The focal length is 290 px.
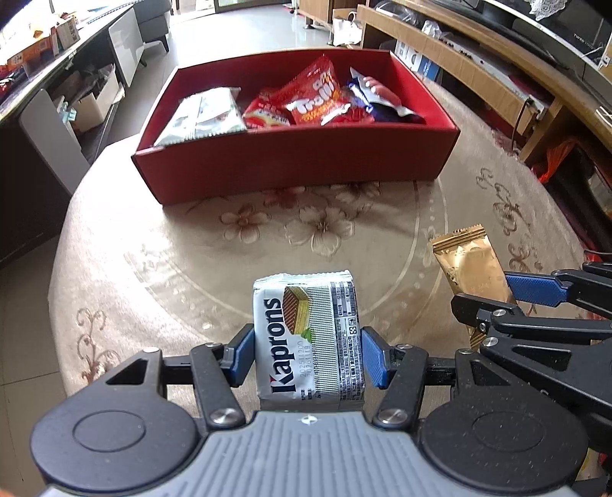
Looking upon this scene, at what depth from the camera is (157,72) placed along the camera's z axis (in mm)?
956

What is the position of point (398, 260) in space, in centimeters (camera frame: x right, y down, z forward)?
(7.2, -0.4, 22.3)

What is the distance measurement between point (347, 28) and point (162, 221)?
1.03 m

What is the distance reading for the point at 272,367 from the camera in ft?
0.43

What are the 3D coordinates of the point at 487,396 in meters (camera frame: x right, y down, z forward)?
(0.048, 0.035, 0.059)

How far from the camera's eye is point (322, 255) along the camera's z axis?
0.730ft

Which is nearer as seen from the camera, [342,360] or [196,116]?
[342,360]

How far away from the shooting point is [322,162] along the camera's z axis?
225mm

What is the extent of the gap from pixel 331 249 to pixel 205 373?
0.16m

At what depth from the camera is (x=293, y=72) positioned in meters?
0.29

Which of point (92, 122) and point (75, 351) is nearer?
point (75, 351)

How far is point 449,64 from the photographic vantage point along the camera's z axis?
44.0 cm

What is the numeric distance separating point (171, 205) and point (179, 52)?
1483mm

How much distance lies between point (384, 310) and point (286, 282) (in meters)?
0.09

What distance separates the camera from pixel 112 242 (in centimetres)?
22.4

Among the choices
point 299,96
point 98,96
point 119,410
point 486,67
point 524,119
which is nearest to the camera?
point 119,410

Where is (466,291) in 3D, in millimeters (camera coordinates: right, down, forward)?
(95, 15, 152)

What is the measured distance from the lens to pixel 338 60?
0.28 m

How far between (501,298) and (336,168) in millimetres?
165

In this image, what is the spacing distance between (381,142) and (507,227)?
0.16 m

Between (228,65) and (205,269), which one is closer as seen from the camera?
(205,269)

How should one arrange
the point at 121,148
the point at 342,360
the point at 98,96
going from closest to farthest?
the point at 342,360
the point at 121,148
the point at 98,96

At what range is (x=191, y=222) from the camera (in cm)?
23.4
